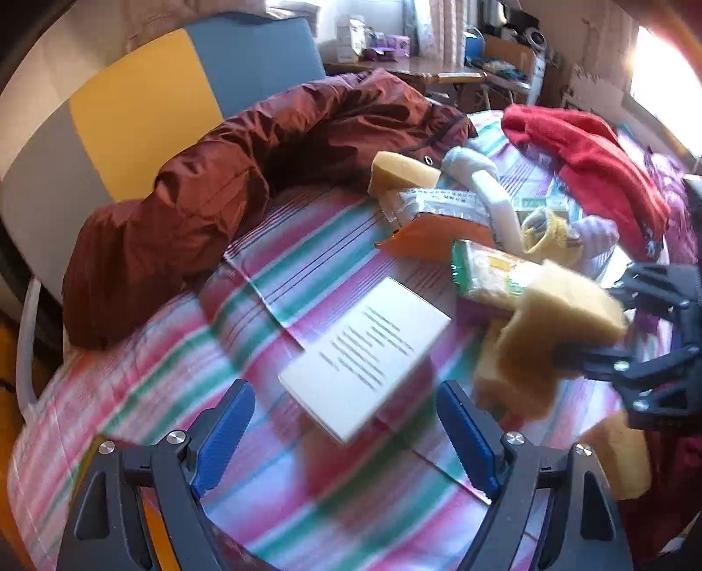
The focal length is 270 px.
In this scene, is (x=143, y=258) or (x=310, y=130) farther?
(x=310, y=130)

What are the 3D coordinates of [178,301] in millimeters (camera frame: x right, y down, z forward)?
(-172, -3, 240)

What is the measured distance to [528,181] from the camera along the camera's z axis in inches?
12.54

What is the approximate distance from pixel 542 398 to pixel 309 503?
17.4 cm

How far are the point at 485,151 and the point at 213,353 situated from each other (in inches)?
19.23

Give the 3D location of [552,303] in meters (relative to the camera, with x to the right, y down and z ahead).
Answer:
(0.112, -0.001, 0.114)

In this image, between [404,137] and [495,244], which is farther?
[404,137]

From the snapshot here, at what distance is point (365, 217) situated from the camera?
280mm

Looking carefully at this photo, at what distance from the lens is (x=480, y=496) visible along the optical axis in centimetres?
13.6

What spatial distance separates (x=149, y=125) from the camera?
44.1 cm

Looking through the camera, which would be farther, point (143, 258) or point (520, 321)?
point (143, 258)

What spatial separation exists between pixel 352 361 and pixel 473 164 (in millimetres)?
292

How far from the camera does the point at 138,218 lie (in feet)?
0.541

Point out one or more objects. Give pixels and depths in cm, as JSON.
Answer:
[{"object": "white box", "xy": [364, 355], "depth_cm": 14.1}]

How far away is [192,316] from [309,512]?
203 millimetres

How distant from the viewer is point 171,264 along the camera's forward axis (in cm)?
20.1

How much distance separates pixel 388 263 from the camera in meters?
0.246

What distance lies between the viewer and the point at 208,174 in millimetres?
199
